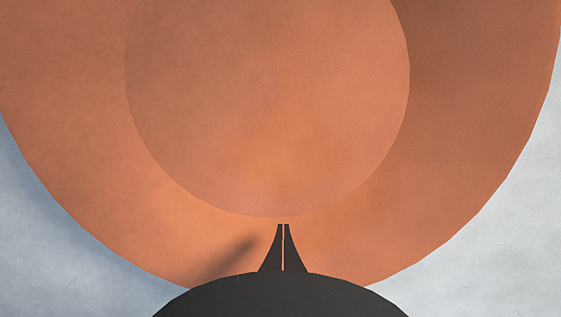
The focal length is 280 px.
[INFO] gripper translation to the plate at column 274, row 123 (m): 0.00 left; 0.05 up; 0.01 forward
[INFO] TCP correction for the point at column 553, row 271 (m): 0.17 right; 0.04 down
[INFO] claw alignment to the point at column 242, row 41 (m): 0.02 left; 0.09 up
